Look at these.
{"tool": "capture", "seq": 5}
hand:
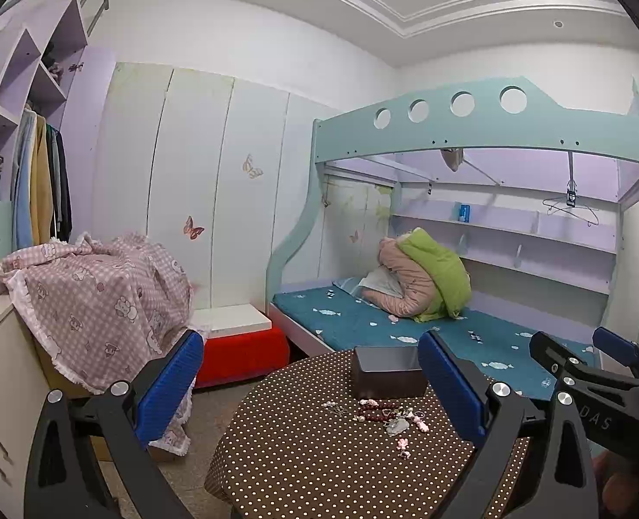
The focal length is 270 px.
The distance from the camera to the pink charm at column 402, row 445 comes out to 0.31 meters.
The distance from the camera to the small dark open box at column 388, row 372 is 0.43 meters.
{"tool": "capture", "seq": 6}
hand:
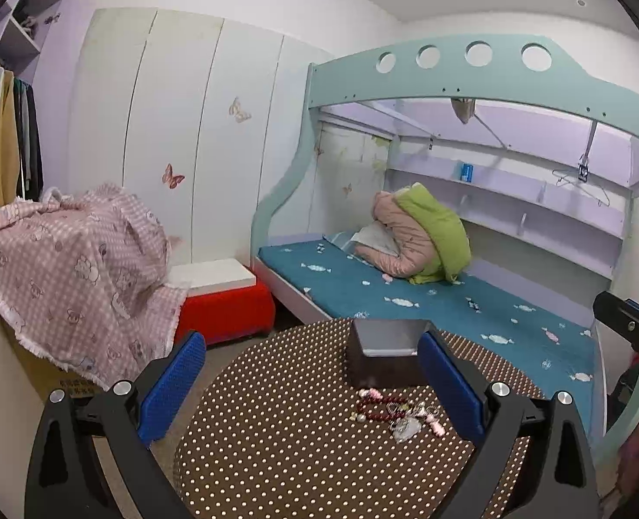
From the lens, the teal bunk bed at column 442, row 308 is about 1.20 meters away.
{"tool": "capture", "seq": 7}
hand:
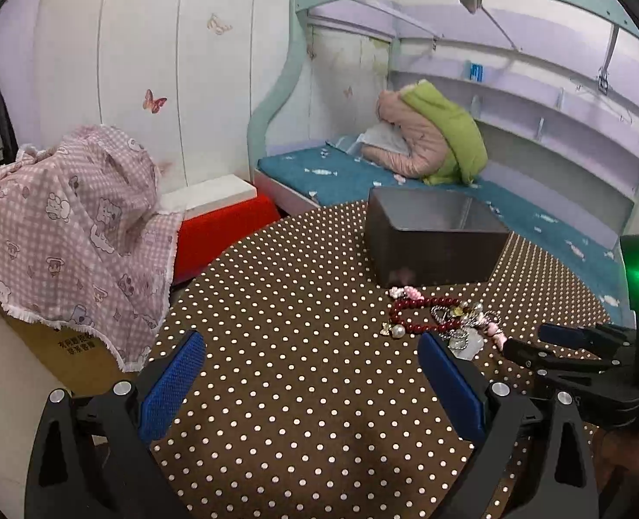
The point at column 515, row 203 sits 1.19 meters from the camera.
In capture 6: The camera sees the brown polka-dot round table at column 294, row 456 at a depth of 0.23 meters.
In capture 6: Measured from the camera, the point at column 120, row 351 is 0.54 meters away.
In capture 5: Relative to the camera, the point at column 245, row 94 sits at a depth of 1.38 meters.
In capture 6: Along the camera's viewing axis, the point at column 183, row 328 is 1.12 meters out.
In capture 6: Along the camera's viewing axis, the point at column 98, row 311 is 0.50 meters out.
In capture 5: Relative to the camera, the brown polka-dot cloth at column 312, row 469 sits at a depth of 0.27 meters.
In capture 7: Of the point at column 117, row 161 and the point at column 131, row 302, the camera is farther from the point at column 117, row 161.
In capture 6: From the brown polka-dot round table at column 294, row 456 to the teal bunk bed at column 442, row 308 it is 1.15 meters.
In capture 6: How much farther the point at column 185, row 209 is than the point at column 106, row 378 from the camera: 0.75 meters.
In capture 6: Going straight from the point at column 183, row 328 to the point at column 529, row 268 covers 2.02 meters.
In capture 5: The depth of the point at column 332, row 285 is 2.06 meters.
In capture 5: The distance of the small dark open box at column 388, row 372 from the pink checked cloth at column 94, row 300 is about 0.77 meters.
